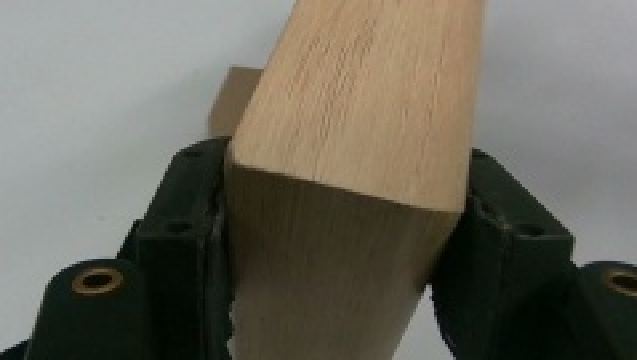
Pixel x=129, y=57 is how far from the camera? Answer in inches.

10

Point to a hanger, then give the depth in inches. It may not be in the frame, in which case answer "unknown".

unknown

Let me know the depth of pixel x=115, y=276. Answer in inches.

3

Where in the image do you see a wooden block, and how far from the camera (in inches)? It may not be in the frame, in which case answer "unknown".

x=377, y=49, 4 in

